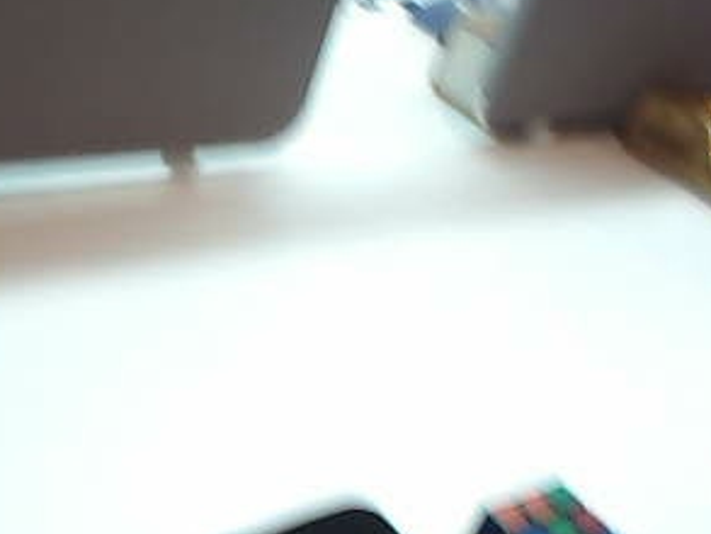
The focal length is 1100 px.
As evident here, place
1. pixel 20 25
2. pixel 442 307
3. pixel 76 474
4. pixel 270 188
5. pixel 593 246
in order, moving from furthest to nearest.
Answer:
pixel 593 246 > pixel 270 188 > pixel 442 307 > pixel 20 25 > pixel 76 474

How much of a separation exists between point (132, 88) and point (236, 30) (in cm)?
8.4

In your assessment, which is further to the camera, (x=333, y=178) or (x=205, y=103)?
(x=333, y=178)

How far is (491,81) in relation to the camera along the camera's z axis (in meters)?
1.02

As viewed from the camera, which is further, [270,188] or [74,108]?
[270,188]

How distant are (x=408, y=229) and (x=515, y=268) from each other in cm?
8.8

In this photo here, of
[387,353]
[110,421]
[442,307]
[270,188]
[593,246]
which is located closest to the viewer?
[110,421]

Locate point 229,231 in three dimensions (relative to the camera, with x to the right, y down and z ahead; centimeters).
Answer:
(-9.2, -2.6, 80.4)

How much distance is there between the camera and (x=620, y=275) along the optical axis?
922 millimetres

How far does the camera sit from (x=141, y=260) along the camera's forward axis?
2.424 ft

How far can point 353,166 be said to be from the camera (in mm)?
954

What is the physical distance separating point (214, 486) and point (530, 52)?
57.7 cm

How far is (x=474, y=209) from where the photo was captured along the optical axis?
0.95 metres

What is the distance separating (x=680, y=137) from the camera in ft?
3.69

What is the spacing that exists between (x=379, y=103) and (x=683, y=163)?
0.979ft

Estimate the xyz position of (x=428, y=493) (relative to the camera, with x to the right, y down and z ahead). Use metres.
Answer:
(0.042, 0.128, 0.623)

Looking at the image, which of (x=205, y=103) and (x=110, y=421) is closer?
(x=110, y=421)

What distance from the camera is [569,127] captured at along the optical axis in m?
1.16

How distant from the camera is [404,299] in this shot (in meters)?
0.80

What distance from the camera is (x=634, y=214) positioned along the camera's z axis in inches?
40.68

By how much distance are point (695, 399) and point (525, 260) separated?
17.4cm

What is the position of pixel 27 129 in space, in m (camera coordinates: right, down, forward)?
(-0.217, -0.092, 0.727)

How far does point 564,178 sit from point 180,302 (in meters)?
0.47
